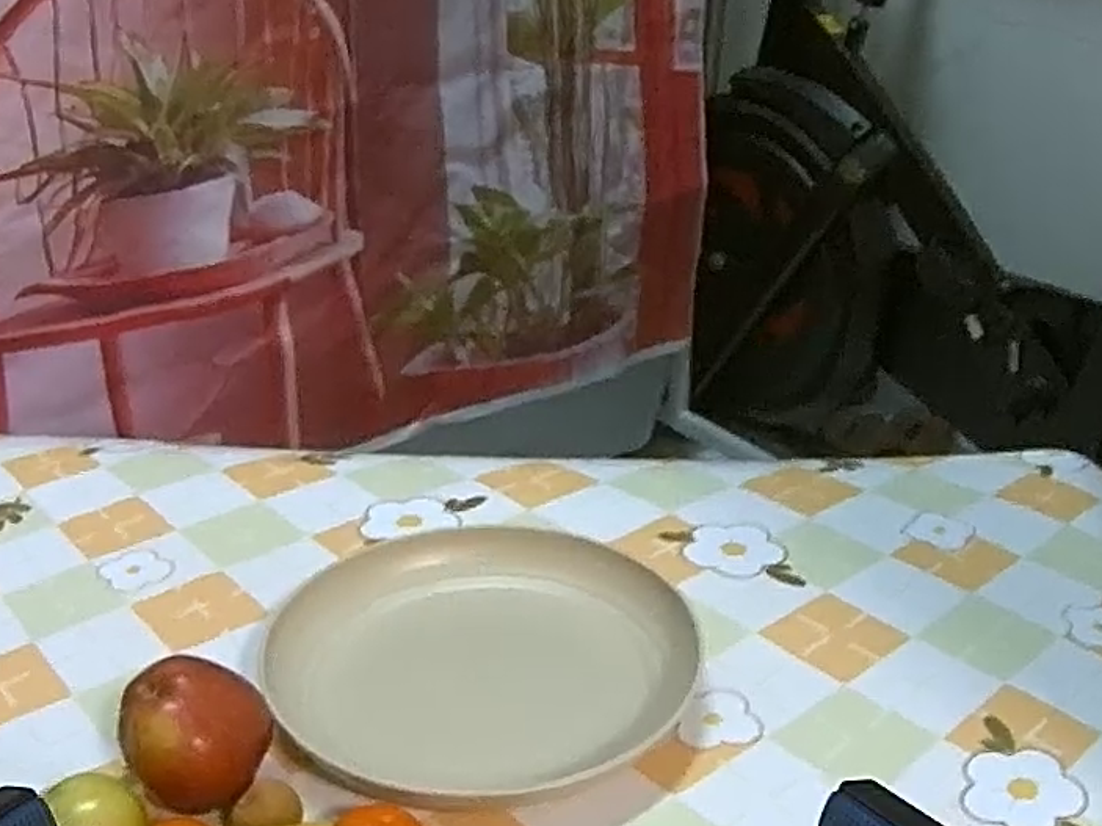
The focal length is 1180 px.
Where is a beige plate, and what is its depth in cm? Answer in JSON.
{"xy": [493, 757], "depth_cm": 48.6}
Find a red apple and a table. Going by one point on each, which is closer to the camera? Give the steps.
Red apple: at (195, 734), depth: about 43.7 cm
Table: at (1041, 679), depth: about 49.7 cm
Depths: 43.7 < 49.7
Answer: red apple
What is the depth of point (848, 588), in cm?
58.0
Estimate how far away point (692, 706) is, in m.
0.510
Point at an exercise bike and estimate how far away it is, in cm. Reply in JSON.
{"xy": [947, 217], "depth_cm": 126.2}
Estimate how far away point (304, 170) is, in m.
1.173
